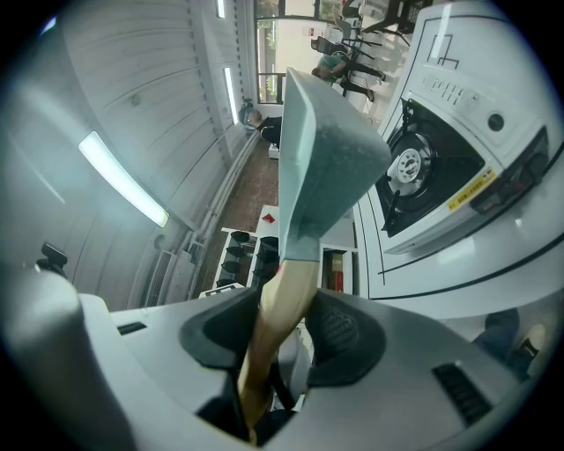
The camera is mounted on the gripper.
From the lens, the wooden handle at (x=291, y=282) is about 79 millimetres away.
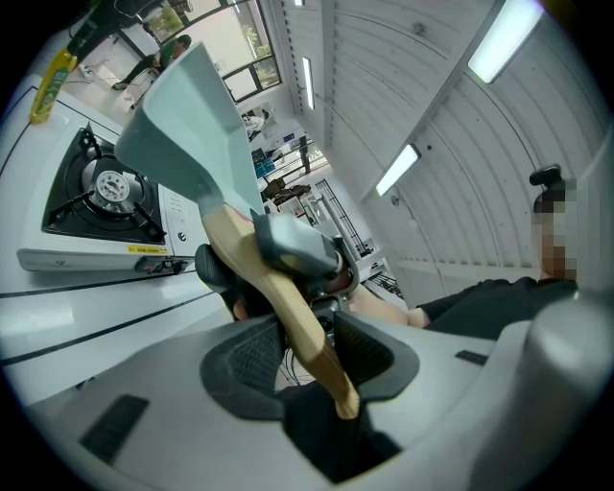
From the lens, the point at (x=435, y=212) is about 1727 millimetres away.
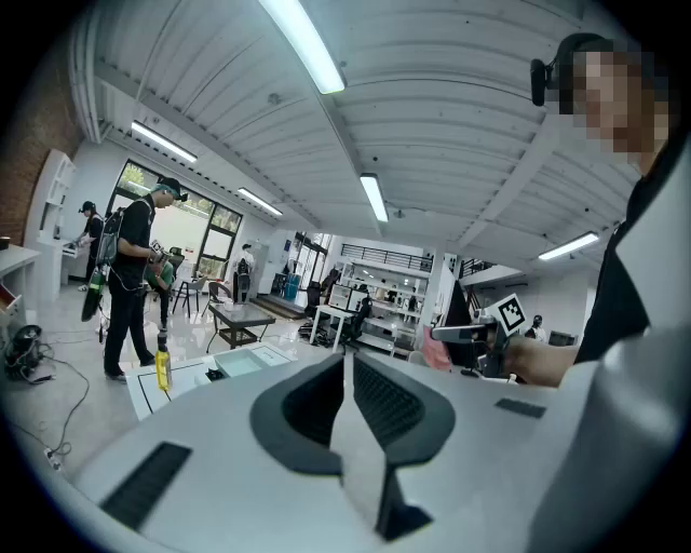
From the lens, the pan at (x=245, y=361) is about 539 millimetres away.
